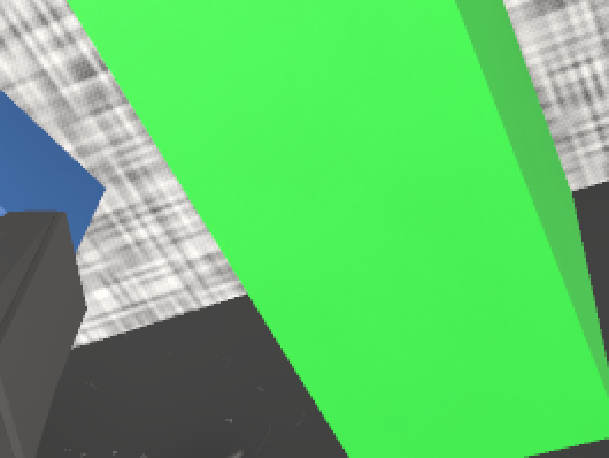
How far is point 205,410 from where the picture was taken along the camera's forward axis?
313 mm

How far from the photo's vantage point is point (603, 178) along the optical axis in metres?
0.242

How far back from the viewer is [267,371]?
300mm

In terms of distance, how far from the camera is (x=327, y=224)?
16.1cm

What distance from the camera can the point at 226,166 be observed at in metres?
0.156

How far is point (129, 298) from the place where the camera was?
283mm

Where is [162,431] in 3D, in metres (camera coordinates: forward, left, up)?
(0.321, 0.044, -0.063)

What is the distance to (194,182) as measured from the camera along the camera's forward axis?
0.158 m

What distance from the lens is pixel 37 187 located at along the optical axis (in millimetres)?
238
